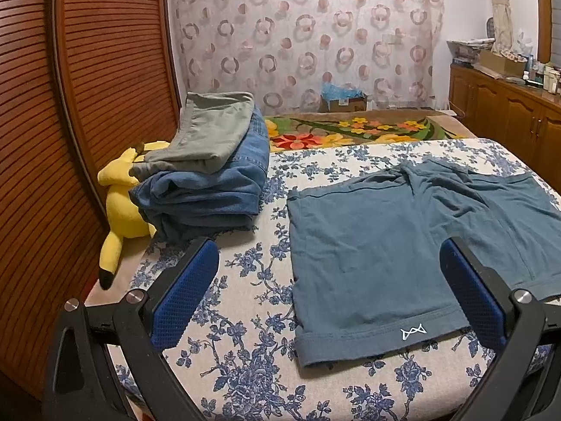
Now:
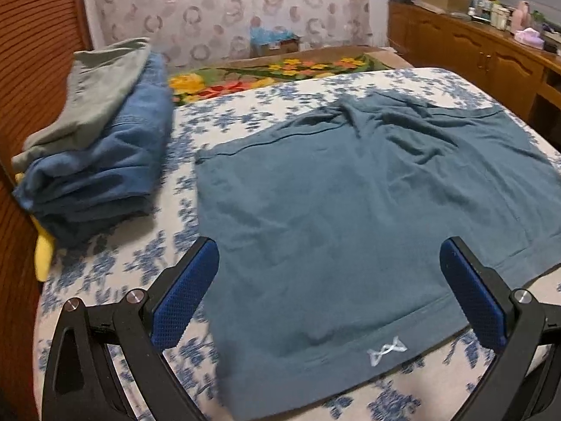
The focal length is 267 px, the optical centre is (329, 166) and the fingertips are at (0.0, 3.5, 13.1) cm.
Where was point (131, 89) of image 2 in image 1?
[244, 135]
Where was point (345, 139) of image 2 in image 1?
[403, 194]
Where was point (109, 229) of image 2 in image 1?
[213, 235]
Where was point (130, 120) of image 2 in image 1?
[245, 159]
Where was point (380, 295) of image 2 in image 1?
[414, 299]
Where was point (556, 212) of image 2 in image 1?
[560, 258]
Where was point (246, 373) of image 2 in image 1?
[316, 337]
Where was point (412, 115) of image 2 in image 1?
[455, 180]
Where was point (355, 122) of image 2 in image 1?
[412, 183]
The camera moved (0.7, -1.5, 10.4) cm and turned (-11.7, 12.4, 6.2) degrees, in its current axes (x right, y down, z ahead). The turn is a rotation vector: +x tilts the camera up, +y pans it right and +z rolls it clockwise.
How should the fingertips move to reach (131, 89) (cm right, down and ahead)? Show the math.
Match in image 1: (244, 135)
Lens distortion: too large to triangulate
Depth by eye ≈ 22.3 cm
Right of the camera ≈ -21.6 cm
Down from the camera ≈ -8.4 cm
Offset = (right, down, depth) − fingertips = (-21.6, -8.4, 22.3) − (0.0, 3.5, 13.1) = (-21.6, -11.9, 9.2) cm
Between the fingers? no
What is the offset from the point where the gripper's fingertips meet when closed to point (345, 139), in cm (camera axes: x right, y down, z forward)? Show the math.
Match in image 1: (403, 194)
Lens distortion: small
With the camera's turn undone = (403, 194) rotated by (11.7, -12.4, -6.2) degrees = (343, 134)
Parallax in y = 134 − 139 = -5 px, too small to triangulate
Depth by eye ≈ 30.4 cm
Right of the camera = (x − centre x) × depth / focal length = (345 − 329) × 30.4 / 267 = 1.8 cm
Down from the camera = (y − centre y) × depth / focal length = (139 − 166) × 30.4 / 267 = -3.1 cm
Offset = (right, down, depth) − fingertips = (1.8, -3.1, 30.4) − (0.0, 3.5, 13.1) = (1.8, -6.6, 17.3) cm
Between the fingers? no
